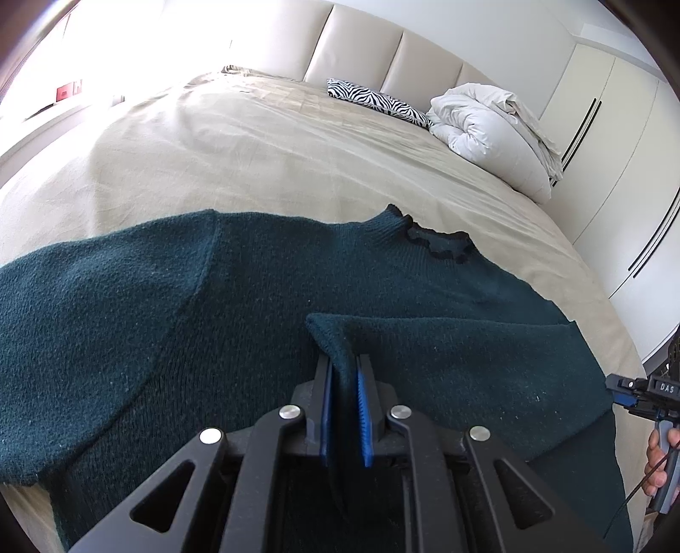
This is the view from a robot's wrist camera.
Q: What is the range offset of the spot at pixel <335, 382> behind the spot at pixel <279, 444>? In cm, please.
A: 5.4
Q: What's the length of the vector from the spot at pixel <398, 131> to the spot at pixel <450, 387>? In cm, please.
A: 93.2
Q: What distance is there between the spot at pixel <147, 386> and the spot at pixel <279, 444>? In cm, please.
A: 6.6
Q: Not the pixel distance, the real one: how far is the spot at pixel <335, 382> from the spot at pixel <403, 91>? In cm, please.
A: 173.3
Q: the spot at pixel <147, 386> or the spot at pixel <301, 255> nearer to camera
A: spot at pixel <147, 386>
Q: quick q: the spot at pixel <450, 387> farther from cam than the spot at pixel <403, 91>? Yes or no?
A: no
Q: How far into the scene is the spot at pixel <398, 131>, counting from the camera? In cm, please.
A: 79.9
